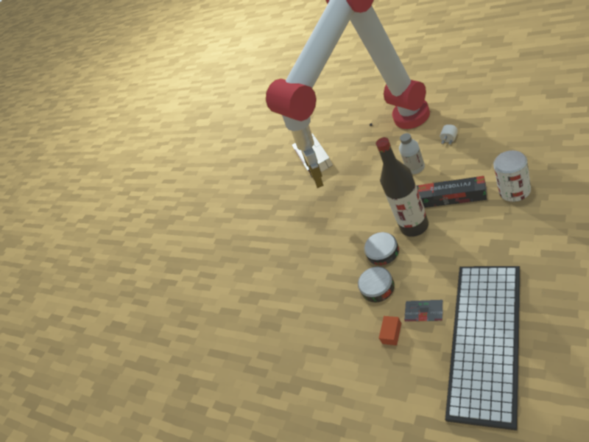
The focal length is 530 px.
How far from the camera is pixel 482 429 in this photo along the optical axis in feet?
3.31

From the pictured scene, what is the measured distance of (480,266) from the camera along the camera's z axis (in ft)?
3.98

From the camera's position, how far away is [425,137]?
1567 mm

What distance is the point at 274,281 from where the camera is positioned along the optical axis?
1448 mm

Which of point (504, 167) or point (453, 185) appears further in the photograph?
point (453, 185)

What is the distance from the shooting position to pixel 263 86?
2.11 m

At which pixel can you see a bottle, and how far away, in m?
[401, 192], 1.237 m

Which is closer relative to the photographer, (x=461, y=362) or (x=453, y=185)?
(x=461, y=362)

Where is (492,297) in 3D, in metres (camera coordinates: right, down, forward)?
(0.430, 0.165, 1.152)

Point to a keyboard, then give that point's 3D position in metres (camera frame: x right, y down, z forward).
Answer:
(485, 348), at (0.390, 0.261, 1.085)

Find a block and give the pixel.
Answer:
(390, 330)

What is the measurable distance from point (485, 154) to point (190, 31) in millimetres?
1864

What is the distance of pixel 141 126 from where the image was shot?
2308 mm

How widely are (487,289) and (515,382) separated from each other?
215mm

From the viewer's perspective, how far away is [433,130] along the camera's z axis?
1571 millimetres

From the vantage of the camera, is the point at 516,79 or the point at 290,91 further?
the point at 516,79

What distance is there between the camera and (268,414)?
3.955 ft

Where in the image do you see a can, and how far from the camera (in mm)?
(376, 284), 1267 mm

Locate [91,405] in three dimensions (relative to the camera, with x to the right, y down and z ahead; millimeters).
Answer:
(-545, 496, 1429)

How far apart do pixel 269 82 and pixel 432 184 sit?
97.8 cm

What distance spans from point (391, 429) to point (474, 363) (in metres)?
0.21
